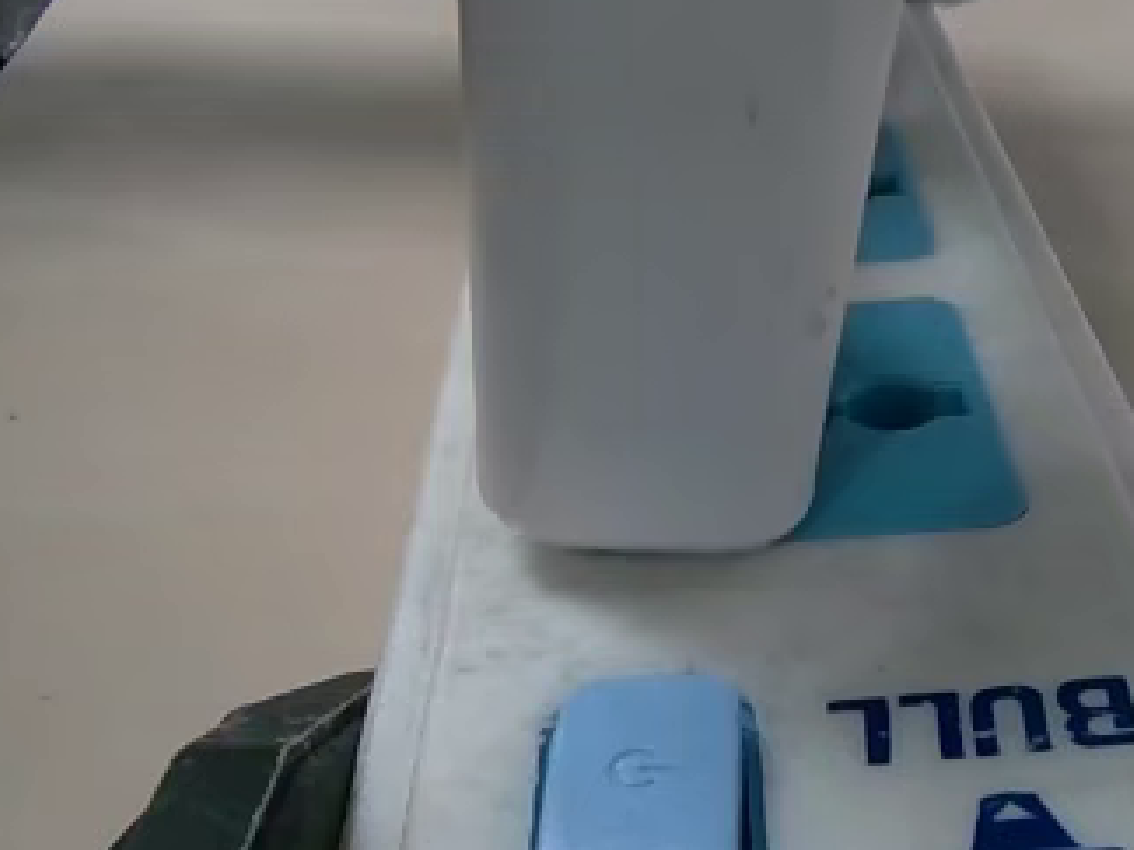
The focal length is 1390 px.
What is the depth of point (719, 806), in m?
0.071
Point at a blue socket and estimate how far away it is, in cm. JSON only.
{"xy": [932, 421], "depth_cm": 10.1}
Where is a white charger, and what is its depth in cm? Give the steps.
Location: (680, 141)
Endpoints: (470, 152), (873, 152)
Apparent size = 873 - 470 = 403 px
Real size: about 2.1 cm
Distance from the camera = focal length * real size / apparent size = 1390 * 2.1 / 403 = 7.2 cm
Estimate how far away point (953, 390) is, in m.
0.105
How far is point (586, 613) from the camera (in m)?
0.087
